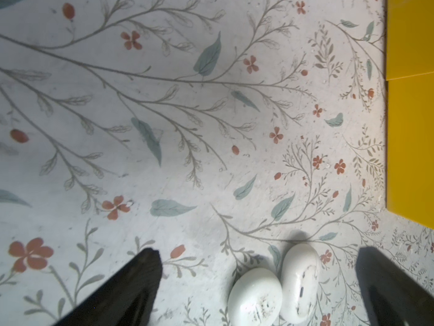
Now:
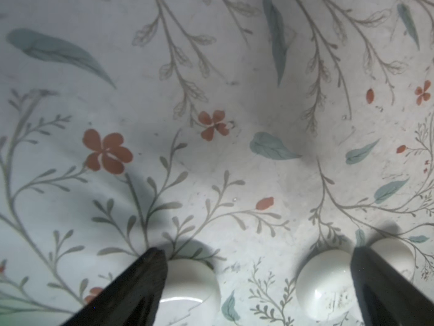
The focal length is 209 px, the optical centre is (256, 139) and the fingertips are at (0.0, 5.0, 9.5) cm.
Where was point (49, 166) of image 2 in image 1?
out of view
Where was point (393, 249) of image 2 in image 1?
[304, 252]
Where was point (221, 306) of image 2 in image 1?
out of view
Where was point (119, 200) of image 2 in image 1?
[47, 288]
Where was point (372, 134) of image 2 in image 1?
[249, 173]
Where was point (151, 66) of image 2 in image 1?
[56, 184]
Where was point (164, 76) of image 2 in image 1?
[68, 187]
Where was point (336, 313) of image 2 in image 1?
[266, 323]
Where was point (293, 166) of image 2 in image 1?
[192, 216]
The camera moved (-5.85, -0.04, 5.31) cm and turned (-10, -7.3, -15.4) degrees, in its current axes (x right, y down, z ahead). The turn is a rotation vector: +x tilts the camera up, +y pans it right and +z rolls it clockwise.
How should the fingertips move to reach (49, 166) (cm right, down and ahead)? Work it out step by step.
Same point in image 1: out of view, so can't triangulate
Estimated depth ≈ 8.4 cm
Right of the camera = (x - centre x) · depth / focal length = (49 - 256) · 8.4 / 209 = -8.3 cm
Down from the camera = (y - centre y) · depth / focal length = (166 - 139) · 8.4 / 209 = 1.1 cm
From the fingertips = (right, down, depth) - fingertips = (-8.3, 1.1, 8.4) - (0.0, 5.0, 9.5) = (-8.3, -3.9, -1.1) cm
Between the fingers? no
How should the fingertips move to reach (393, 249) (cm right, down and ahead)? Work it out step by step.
Same point in image 1: (304, 252)
Lens distortion: small
Without the rotation = (304, 252) rotated by (10, 7.3, 15.4) degrees = (302, 223)
Disparity in x = 302 - 393 = -91 px
Pixels from centre = 302 - 256 = 46 px
Depth = (focal length · move right - pixels from centre · move ahead) / disparity = (209 · (-5.85) - 46 · 5.31) / (-91) = (-1222.65 - 244.26) / (-91) = -1466.91 / (-91) = 16.1 cm
Right of the camera ≈ 10.7 cm
Down from the camera ≈ 7.9 cm
From the fingertips = (right, down, depth) - fingertips = (10.7, 7.9, 16.1) - (0.0, 5.0, 9.5) = (10.7, 2.9, 6.6) cm
Between the fingers? no
